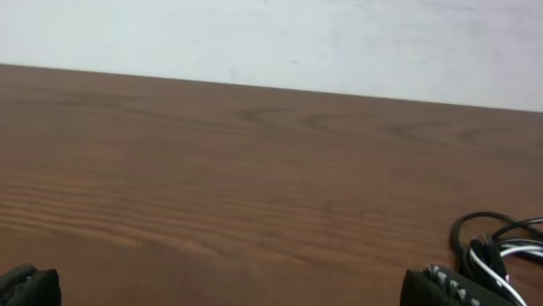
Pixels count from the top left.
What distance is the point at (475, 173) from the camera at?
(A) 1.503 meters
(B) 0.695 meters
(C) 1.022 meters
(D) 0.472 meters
D

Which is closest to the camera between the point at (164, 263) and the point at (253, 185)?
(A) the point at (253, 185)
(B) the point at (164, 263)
B

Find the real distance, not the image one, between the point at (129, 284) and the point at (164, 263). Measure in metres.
0.031 meters

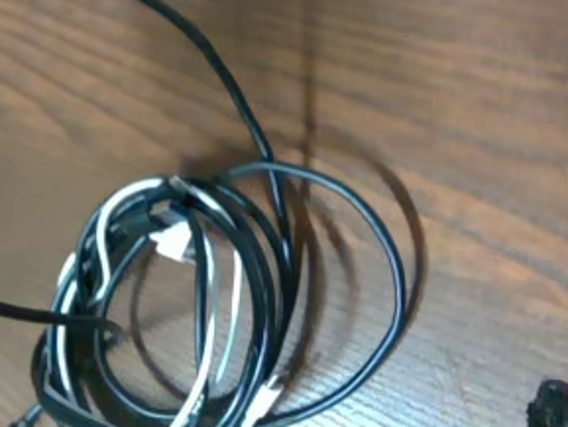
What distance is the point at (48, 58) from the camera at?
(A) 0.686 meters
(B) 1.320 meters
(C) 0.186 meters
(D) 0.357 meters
D

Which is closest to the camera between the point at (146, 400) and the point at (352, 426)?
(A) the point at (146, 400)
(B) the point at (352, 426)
B

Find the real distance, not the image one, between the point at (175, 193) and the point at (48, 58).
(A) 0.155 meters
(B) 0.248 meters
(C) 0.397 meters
A

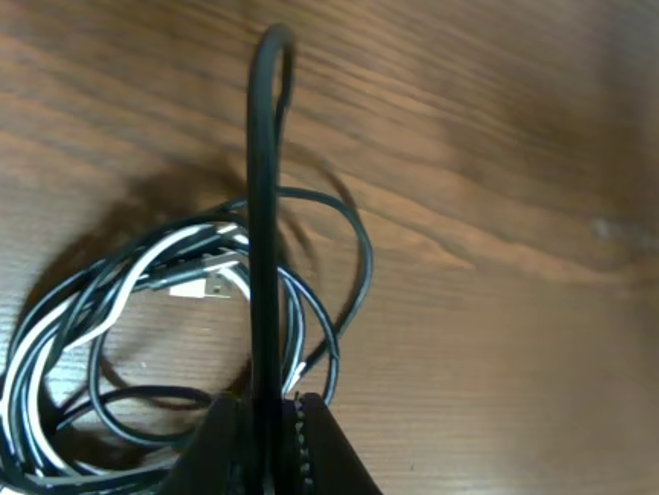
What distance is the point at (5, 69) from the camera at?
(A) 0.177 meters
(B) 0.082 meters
A

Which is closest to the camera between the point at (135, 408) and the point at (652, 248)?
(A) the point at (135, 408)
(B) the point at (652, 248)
A

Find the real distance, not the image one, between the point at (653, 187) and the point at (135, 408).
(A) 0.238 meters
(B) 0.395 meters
B

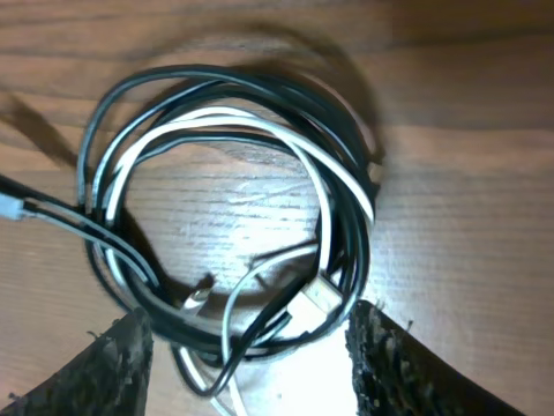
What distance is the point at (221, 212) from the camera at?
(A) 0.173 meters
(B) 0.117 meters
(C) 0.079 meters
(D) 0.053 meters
A

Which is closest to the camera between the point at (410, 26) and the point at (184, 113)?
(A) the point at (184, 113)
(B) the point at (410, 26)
B

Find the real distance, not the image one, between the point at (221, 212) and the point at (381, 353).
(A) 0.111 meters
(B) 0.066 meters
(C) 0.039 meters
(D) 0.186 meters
A

